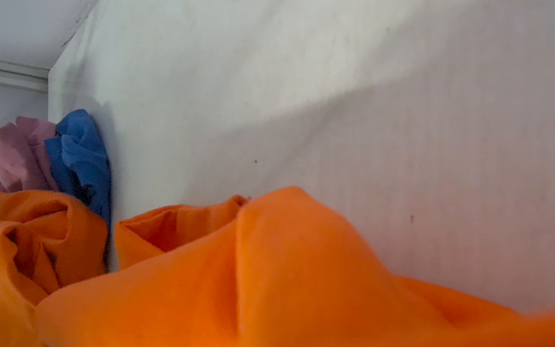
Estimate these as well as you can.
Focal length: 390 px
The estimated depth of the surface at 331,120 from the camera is 4.6 in.
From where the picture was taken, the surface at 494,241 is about 2.9 in away.
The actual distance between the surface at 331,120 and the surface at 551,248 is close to 2.7 in.
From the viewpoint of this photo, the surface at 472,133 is 3.2 in away.
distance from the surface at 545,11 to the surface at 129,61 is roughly 10.7 in
